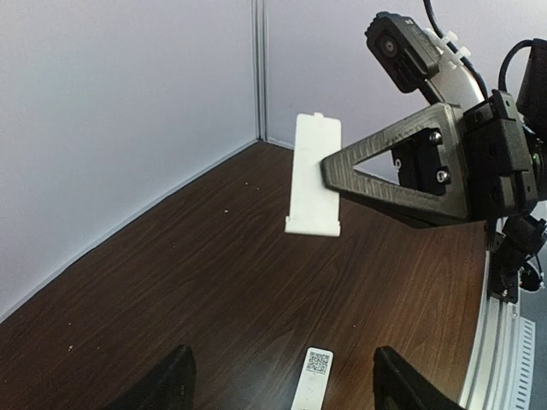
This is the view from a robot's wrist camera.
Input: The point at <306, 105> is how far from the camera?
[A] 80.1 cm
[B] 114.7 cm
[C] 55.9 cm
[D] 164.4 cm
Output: A
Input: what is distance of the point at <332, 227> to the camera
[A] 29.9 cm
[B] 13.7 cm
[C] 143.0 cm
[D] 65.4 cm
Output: B
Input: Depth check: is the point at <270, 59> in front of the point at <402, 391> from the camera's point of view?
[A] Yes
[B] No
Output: B
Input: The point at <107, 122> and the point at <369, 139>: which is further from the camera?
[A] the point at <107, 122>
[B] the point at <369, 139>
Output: A
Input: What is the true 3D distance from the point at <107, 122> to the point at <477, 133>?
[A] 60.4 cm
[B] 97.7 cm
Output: A
